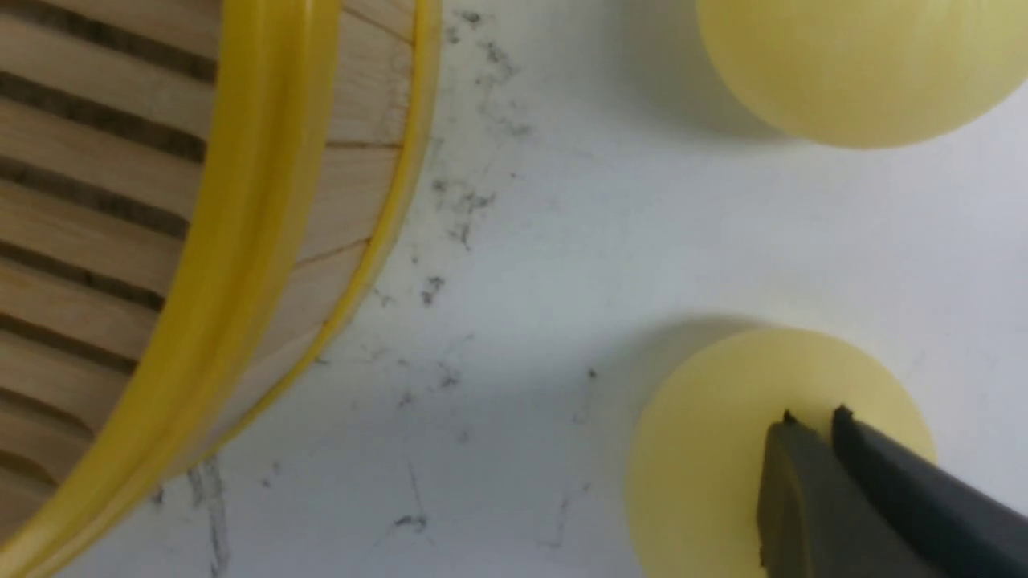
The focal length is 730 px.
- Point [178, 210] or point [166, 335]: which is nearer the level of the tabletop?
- Point [178, 210]
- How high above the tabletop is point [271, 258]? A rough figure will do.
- 60mm
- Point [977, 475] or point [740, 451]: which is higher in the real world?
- Point [740, 451]
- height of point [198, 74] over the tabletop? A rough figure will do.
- 26mm
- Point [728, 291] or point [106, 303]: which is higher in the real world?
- Point [106, 303]
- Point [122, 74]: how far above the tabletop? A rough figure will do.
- 27mm
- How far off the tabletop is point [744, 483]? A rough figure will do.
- 25mm
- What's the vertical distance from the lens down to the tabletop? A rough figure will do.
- 141mm
